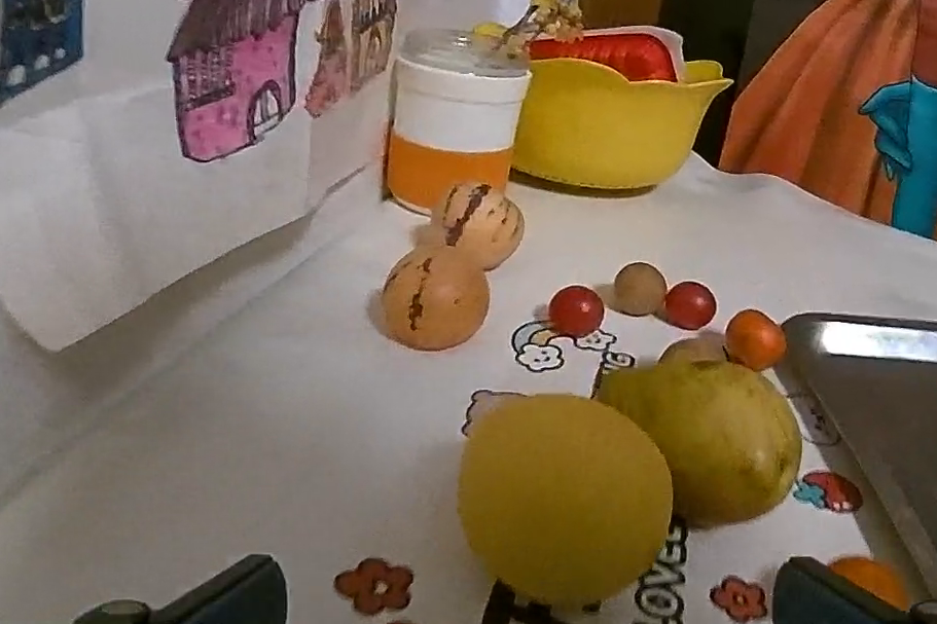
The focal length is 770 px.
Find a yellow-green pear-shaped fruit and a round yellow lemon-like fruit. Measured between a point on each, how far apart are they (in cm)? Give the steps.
Yellow-green pear-shaped fruit: pixel (725, 433), depth ≈ 22.3 cm
Round yellow lemon-like fruit: pixel (565, 488), depth ≈ 18.9 cm
Offset in the image plane ≈ 5.1 cm
Depth offset = 22.3 - 18.9 = 3.4 cm
Total distance = √(offset in the image plane² + depth offset²) = √(5.1² + 3.4²) = 6.1 cm
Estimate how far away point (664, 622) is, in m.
0.209
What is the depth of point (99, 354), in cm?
23.7
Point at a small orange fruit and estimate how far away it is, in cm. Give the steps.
Location: (754, 339)
Edges: (727, 324), (782, 356)
Span in pixels = √((782 - 727)² + (356 - 324)²) = 64 px
Real span ≈ 3.0 cm
Distance from the camera = focal length × real span / span in pixels = 770 × 3.0 / 64 = 36.1 cm
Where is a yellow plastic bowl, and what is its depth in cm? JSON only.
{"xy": [593, 126], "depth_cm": 49.5}
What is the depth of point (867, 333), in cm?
38.6
